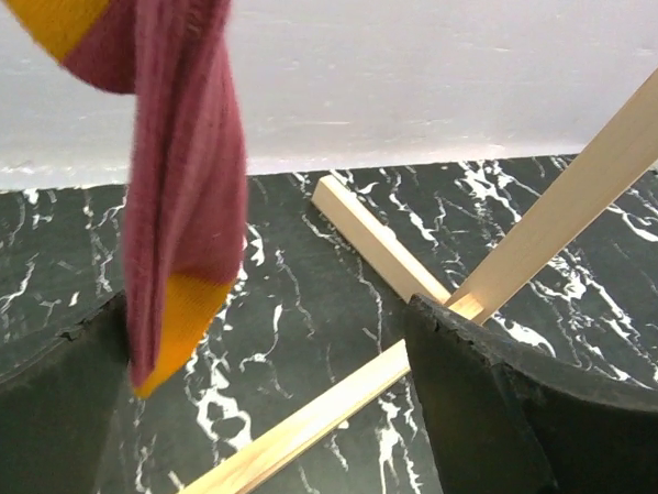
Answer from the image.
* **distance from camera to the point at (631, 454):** 4.7 cm
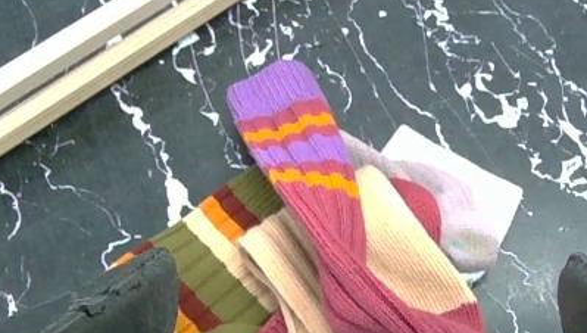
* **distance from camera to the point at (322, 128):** 30.6 cm
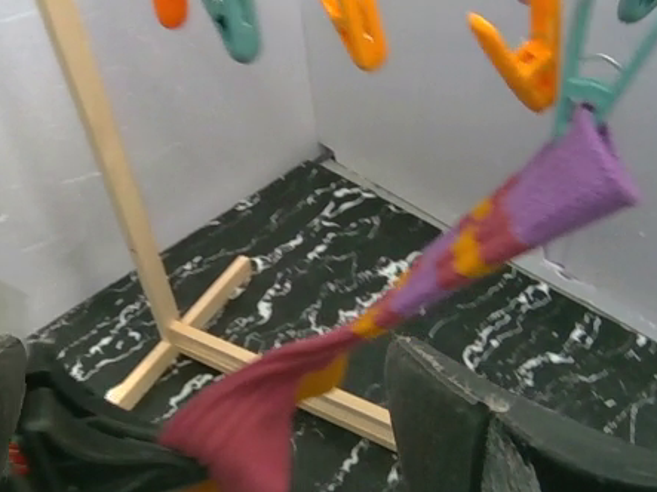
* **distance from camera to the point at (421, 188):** 83.4 cm
